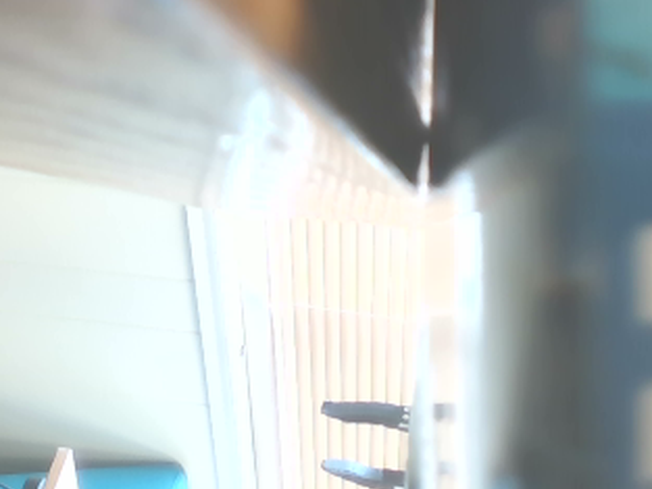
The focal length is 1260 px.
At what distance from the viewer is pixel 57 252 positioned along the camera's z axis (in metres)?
1.941

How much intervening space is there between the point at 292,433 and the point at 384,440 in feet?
0.515

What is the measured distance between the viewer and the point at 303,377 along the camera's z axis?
6.864ft

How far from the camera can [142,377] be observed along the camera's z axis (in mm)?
2102

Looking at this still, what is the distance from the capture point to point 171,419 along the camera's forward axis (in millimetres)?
2163

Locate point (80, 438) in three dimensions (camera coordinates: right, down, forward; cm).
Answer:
(-43.8, 34.7, 223.0)

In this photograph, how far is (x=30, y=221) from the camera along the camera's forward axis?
1.906 m

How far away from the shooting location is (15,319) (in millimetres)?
2054

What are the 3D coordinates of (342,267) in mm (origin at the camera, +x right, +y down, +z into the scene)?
(25, 35, 1922)

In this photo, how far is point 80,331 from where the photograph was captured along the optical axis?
205.2 cm

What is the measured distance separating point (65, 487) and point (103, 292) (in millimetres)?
753

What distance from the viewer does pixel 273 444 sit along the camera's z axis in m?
2.226

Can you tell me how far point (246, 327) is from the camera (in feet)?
6.665

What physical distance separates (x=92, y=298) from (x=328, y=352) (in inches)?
15.31

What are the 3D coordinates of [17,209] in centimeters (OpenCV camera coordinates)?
(-46.9, -5.4, 189.3)
